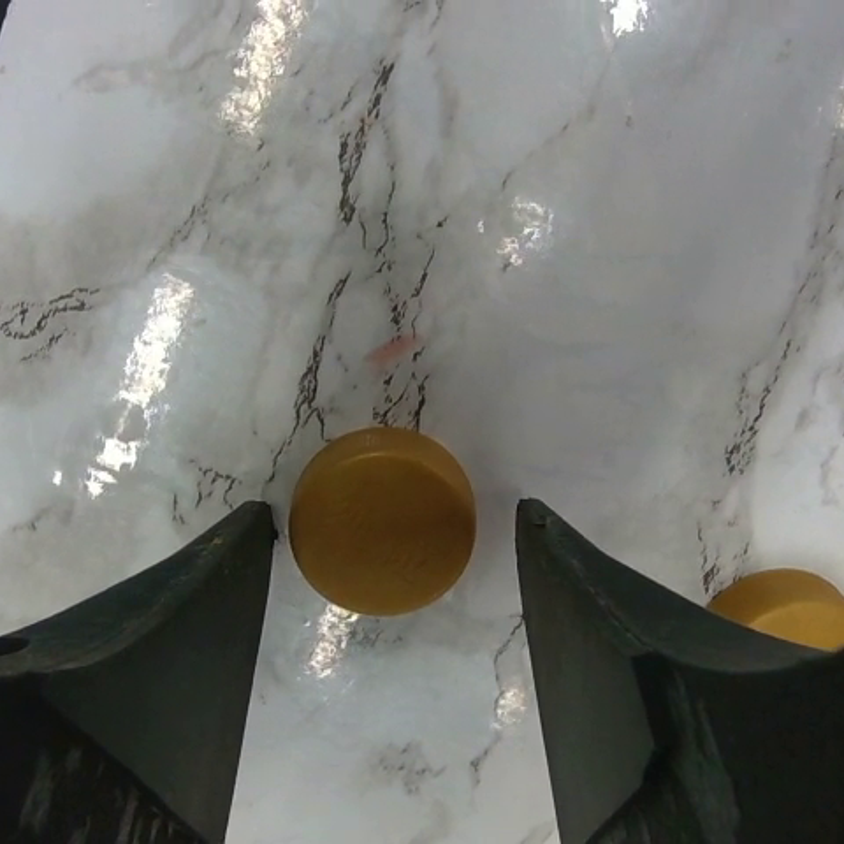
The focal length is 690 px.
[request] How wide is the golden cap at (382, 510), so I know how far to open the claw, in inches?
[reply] 1.5
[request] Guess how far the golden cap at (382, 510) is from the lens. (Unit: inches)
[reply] 5.5
